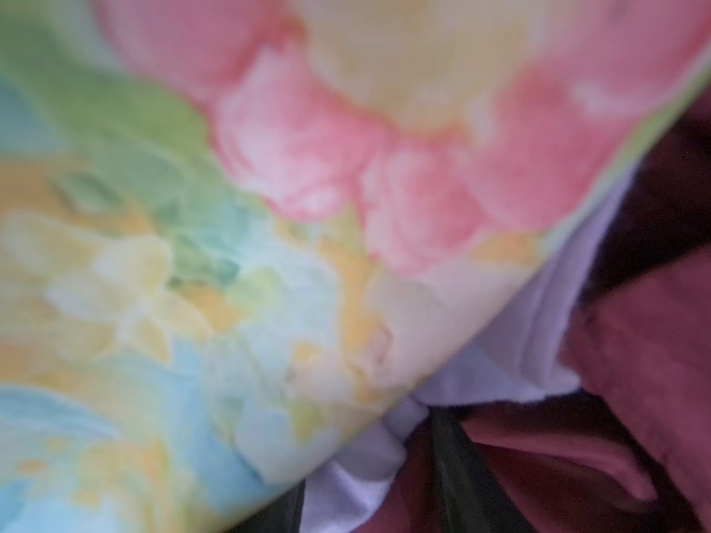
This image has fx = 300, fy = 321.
[request] Is the point at (699, 494) more in the foreground than the point at (436, 472)?
[reply] yes
[request] How far is the point at (424, 420) from me, looking through this camera?
[reply] ~3.8 in
[request] need distance the point at (699, 494) to the point at (563, 401)
[reply] ~1.5 in
[request] Find the depth of the point at (265, 502).
[reply] ~2.5 in
